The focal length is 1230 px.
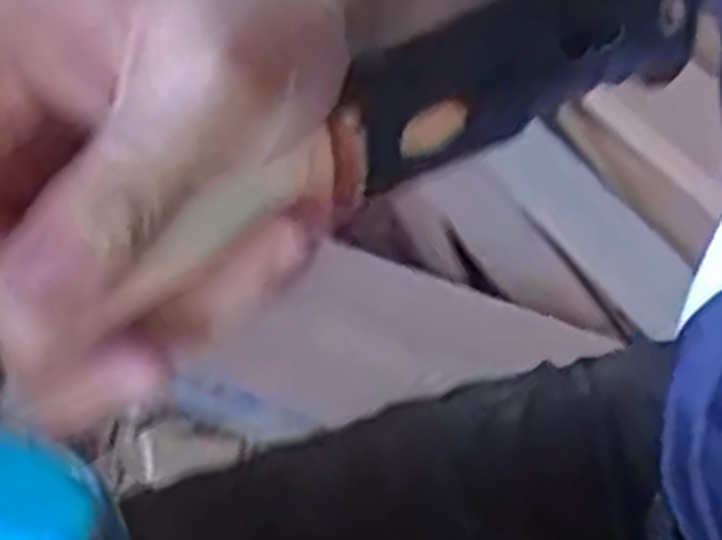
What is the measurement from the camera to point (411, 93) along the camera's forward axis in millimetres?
310

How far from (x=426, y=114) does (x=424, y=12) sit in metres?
0.038

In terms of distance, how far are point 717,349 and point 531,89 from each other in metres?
0.147

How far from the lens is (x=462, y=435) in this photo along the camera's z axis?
539 millimetres

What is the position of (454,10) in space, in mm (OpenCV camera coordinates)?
(26, -72, 345)

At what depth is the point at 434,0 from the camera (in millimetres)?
338

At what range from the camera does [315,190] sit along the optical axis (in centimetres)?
28.9

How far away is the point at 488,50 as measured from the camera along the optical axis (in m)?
0.339

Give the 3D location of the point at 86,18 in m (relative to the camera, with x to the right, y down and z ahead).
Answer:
(-0.055, -0.050, 0.247)

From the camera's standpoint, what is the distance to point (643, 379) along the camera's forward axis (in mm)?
546

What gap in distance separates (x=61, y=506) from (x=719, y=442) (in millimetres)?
240

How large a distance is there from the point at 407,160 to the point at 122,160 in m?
0.098

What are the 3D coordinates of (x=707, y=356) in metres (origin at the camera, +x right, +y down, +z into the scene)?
(0.125, 0.031, 0.444)

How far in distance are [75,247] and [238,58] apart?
5.0 centimetres

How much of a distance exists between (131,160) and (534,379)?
377 millimetres

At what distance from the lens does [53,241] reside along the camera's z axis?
0.748 ft

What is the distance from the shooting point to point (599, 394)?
0.547m

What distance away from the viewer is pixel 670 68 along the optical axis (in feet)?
1.335
